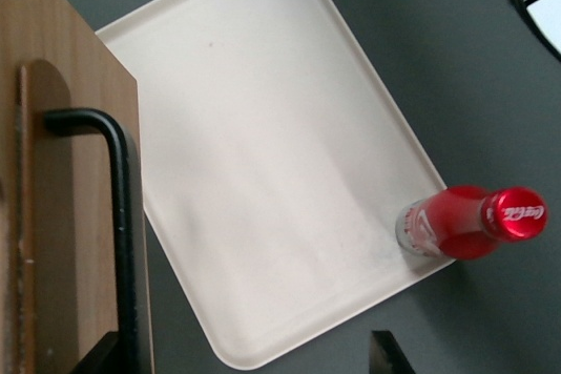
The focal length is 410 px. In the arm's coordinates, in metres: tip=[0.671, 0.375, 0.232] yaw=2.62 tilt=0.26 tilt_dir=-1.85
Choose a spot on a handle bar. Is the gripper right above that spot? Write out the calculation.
Handle bar: pixel (125, 262)
Spot straight below the gripper: (280, 284)
Error right in the image: about -0.037 m
Error up in the image: about 0.031 m
Image right, in the arm's axes = (cos(yaw), sin(yaw)) = (cos(2.62), sin(2.62)) = (-0.867, 0.498)
Image up, in the arm's axes = (-sin(yaw), cos(yaw)) = (-0.498, -0.867)
Move = error right * image right + error up * image up = -0.037 * (-0.867, 0.498) + 0.031 * (-0.498, -0.867) = (0.017, -0.045) m
New position = tip + move = (0.671, 0.375) + (0.017, -0.045) = (0.688, 0.330) m
Distance to move = sqrt(0.017^2 + (-0.045)^2) = 0.048 m
Lined up (within 0.02 m)? 0.048 >= 0.02, so no
